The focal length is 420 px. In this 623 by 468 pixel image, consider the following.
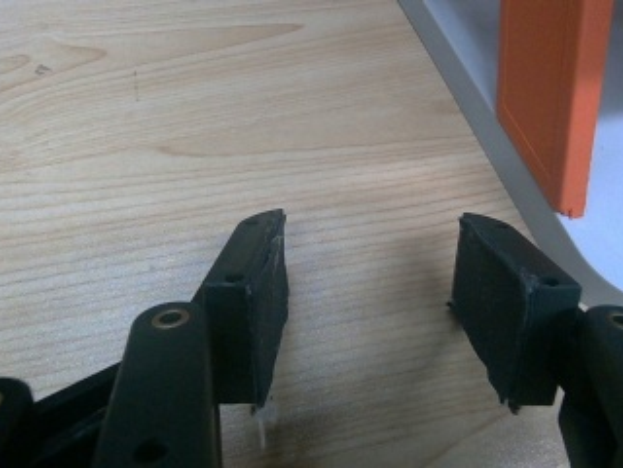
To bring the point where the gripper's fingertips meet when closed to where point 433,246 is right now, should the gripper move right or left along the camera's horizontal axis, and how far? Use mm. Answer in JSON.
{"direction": "right", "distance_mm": 18}

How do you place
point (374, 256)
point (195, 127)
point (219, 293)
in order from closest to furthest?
1. point (219, 293)
2. point (374, 256)
3. point (195, 127)

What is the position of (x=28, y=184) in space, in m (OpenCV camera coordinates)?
(-0.082, -0.014, 0.125)

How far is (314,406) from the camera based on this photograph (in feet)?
0.31

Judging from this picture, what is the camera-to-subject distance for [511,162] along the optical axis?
0.12 m

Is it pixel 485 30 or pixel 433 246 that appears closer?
pixel 433 246

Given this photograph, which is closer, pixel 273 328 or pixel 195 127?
pixel 273 328

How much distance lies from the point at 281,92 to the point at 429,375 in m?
0.10

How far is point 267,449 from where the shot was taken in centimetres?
9.1

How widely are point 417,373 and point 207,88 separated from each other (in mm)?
112

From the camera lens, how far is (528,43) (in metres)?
0.10

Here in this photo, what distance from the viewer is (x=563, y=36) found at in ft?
0.30

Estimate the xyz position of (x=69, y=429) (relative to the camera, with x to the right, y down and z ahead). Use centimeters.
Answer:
(-3.5, 2.9, 6.3)

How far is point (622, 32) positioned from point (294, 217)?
0.475ft

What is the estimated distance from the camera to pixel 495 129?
126mm

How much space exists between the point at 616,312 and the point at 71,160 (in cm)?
14.1

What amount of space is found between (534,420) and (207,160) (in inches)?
4.37

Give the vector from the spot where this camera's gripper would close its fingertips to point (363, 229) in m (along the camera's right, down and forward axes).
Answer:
(-0.001, -0.008, 0.006)

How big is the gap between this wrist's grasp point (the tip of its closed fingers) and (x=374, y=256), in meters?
0.003

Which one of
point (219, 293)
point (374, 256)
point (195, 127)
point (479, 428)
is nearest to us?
point (219, 293)

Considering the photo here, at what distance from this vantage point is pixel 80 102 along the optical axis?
14.1cm

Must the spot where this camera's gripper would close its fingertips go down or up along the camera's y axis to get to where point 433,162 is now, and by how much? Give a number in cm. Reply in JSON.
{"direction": "up", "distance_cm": 2.9}

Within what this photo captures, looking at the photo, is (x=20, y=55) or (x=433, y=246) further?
(x=20, y=55)

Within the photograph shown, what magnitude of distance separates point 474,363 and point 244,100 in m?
0.11

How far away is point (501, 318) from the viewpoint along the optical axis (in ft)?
0.25

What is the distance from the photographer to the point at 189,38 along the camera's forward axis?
158mm

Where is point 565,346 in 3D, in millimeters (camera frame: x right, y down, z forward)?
(43, 19, 69)
